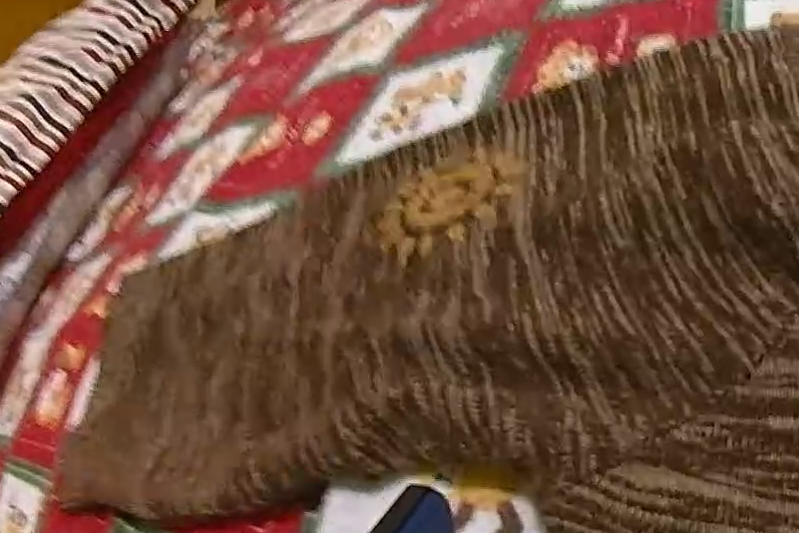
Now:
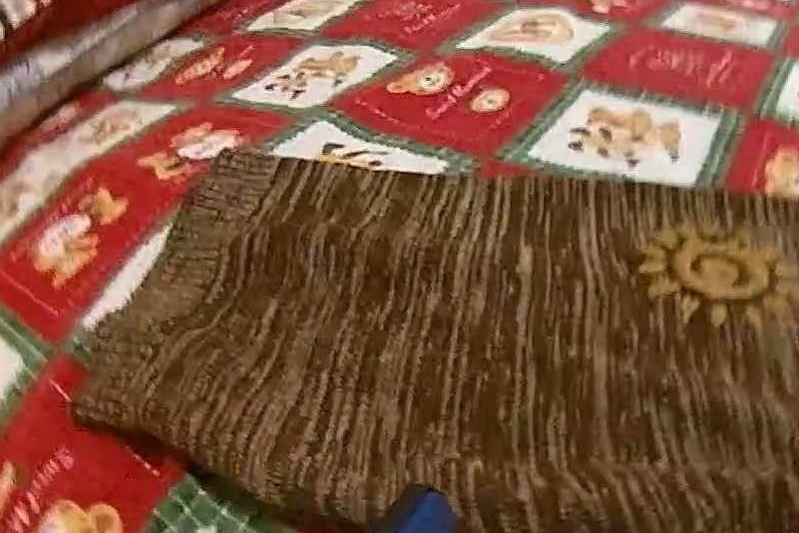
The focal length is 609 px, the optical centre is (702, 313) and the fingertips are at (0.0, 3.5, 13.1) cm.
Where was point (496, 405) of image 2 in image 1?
[269, 394]
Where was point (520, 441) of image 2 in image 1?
[281, 417]
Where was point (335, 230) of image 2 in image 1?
[185, 303]
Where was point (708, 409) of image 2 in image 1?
[399, 339]
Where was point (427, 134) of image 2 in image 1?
[265, 185]
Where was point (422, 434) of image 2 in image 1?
[231, 435]
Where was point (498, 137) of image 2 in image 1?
[317, 159]
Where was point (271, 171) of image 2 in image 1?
[154, 277]
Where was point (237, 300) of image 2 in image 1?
[136, 384]
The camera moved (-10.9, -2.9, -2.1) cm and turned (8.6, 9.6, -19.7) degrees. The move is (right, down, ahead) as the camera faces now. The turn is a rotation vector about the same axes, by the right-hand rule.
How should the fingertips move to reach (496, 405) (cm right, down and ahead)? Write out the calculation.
In image 1: (269, 394)
Lens distortion: too large to triangulate
Depth ≈ 14.7 cm
Right of the camera ≈ -5.2 cm
Down from the camera ≈ 2.3 cm
Offset = (right, down, depth) - fingertips = (-5.2, 2.3, 14.7) - (0.0, 3.5, 13.1) = (-5.2, -1.2, 1.6) cm
Would the fingertips close on that exact spot? no
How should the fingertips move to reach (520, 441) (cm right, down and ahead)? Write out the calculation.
In image 1: (281, 417)
Lens distortion: too large to triangulate
Depth ≈ 14.2 cm
Right of the camera ≈ -4.5 cm
Down from the camera ≈ 3.1 cm
Offset = (right, down, depth) - fingertips = (-4.5, 3.1, 14.2) - (0.0, 3.5, 13.1) = (-4.5, -0.4, 1.1) cm
Would the fingertips close on that exact spot? maybe
